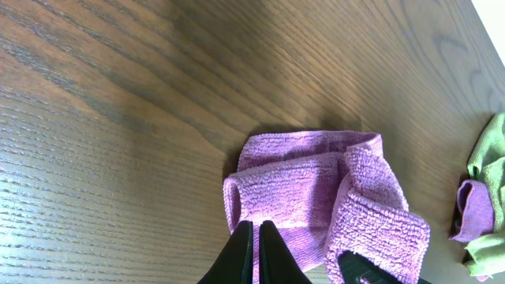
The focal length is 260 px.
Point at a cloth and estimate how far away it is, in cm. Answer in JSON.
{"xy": [312, 182], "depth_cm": 18.1}
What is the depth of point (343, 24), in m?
0.240
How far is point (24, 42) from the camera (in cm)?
12.2
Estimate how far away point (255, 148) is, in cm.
19.3
